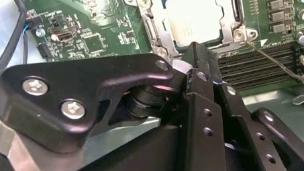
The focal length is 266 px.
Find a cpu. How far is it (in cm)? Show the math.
Pixel: (192, 21)
Edges: (169, 23), (222, 12)
Size in the image = √((222 − 169)² + (23 − 12)²) = 54 px
Physical size ≈ 4.5 cm
Distance from the camera = focal length × physical size ÷ size in the image = 266 × 4.5 ÷ 54 = 22.2 cm
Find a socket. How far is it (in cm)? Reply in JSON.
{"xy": [147, 13], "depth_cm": 22.6}
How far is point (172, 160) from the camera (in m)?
0.075
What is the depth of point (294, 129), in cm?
22.0
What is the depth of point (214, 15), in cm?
22.2
